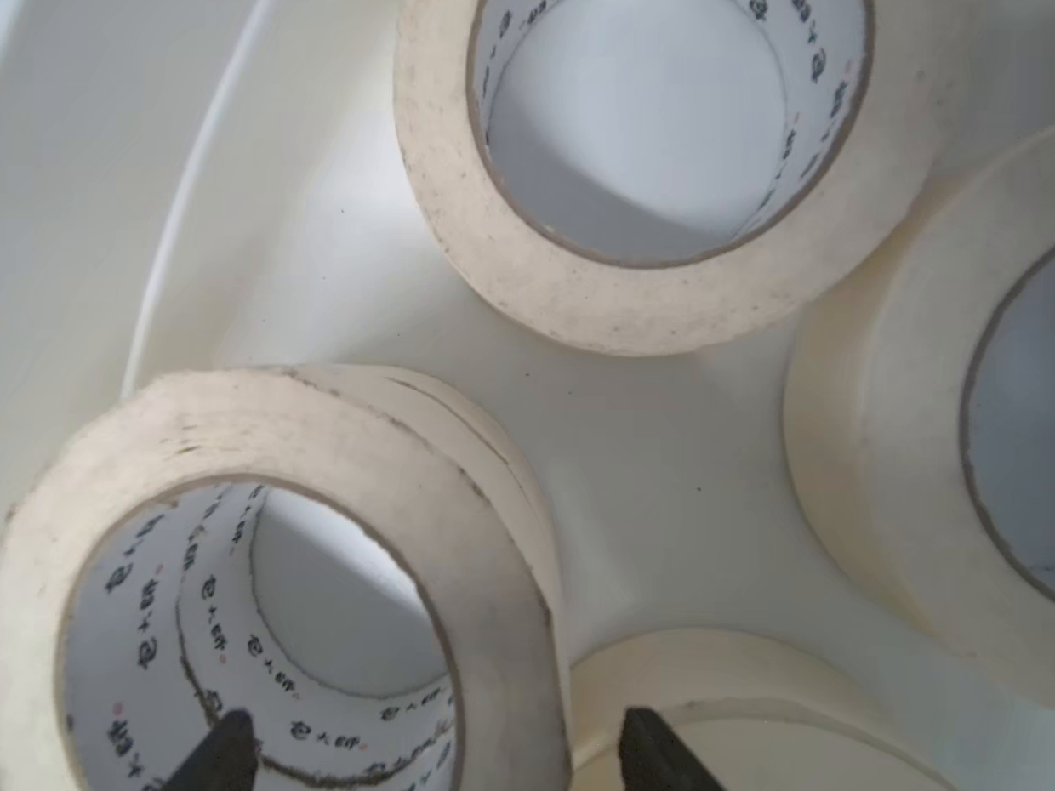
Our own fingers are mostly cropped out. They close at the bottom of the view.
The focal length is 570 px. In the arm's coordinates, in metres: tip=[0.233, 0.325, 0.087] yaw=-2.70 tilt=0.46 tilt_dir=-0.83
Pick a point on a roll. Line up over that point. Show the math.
Roll: at (410, 787)
Spot straight below the gripper: (451, 730)
Gap right in the image ~ -0.012 m
Gap up in the image ~ -0.026 m
Image right, in the arm's axes = (cos(yaw), sin(yaw)) = (cos(-2.70), sin(-2.70)) = (-0.904, -0.427)
Image up, in the arm's axes = (-sin(yaw), cos(yaw)) = (0.427, -0.904)
Move = gap right * image right + gap up * image up = -0.012 * (-0.904, -0.427) + (-0.026) * (0.427, -0.904) = (0.000, 0.029) m
Goal = tip + move = (0.233, 0.325) + (0.000, 0.029) = (0.233, 0.354) m
Length of the move = sqrt(0.000**2 + 0.029**2) = 0.029 m
Lined up to begin with (within 0.02 m)? 0.029 >= 0.02, so no
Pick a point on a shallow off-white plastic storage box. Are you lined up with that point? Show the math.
Shallow off-white plastic storage box: at (149, 202)
Spot straight below the gripper: (451, 730)
Gap right in the image ~ -0.075 m
Gap up in the image ~ 0.096 m
Image right, in the arm's axes = (cos(yaw), sin(yaw)) = (cos(-2.70), sin(-2.70)) = (-0.904, -0.427)
Image up, in the arm's axes = (-sin(yaw), cos(yaw)) = (0.427, -0.904)
Move = gap right * image right + gap up * image up = -0.075 * (-0.904, -0.427) + 0.096 * (0.427, -0.904) = (0.109, -0.055) m
Goal = tip + move = (0.233, 0.325) + (0.109, -0.055) = (0.342, 0.270) m
Length of the move = sqrt(0.109**2 + (-0.055)**2) = 0.122 m
Lined up (within 0.02 m)? 0.122 >= 0.02, so no
